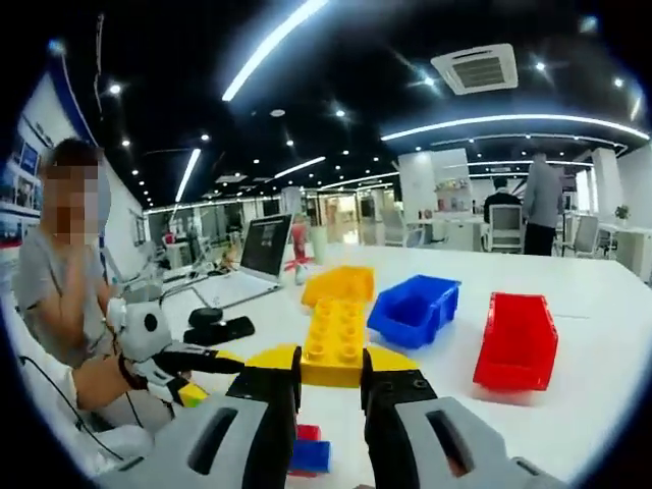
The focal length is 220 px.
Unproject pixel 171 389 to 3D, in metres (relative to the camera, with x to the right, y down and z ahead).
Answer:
(-0.161, 0.146, 0.135)

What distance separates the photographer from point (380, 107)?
2.82 m

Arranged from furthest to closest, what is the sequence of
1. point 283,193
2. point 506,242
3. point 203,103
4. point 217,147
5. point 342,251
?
point 283,193
point 217,147
point 203,103
point 506,242
point 342,251

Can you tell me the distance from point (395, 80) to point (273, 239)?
2.74 metres

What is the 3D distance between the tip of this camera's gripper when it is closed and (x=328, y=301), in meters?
0.03

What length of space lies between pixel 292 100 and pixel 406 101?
1711mm

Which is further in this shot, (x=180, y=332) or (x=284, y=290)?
(x=284, y=290)

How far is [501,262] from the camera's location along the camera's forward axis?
0.66 metres

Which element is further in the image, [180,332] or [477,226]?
[477,226]

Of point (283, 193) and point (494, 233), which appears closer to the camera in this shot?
point (494, 233)

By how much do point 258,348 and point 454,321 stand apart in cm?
39.4

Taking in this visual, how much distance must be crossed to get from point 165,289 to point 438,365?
1015 mm

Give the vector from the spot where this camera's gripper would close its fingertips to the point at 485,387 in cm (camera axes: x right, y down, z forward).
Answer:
(19.6, 13.3, 5.5)

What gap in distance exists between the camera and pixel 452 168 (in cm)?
340.8

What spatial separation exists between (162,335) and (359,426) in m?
0.27

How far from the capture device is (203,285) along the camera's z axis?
74.5cm

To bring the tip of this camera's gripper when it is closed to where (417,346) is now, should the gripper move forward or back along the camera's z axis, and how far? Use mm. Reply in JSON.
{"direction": "forward", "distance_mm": 182}

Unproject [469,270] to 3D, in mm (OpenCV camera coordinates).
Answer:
(492, 85, 644)

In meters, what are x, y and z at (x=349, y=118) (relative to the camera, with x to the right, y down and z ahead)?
(0.337, -2.188, 3.203)

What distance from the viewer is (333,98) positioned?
257.8 cm

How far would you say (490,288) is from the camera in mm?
469

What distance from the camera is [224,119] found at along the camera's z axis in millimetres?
2692

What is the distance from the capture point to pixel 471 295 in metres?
0.46

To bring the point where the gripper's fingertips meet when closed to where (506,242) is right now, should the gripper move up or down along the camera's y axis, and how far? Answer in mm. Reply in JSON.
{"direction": "up", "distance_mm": 96}

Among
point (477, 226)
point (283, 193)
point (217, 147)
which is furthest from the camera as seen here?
point (283, 193)

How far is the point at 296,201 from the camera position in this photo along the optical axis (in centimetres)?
507.0

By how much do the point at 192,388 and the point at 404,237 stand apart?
2898 mm
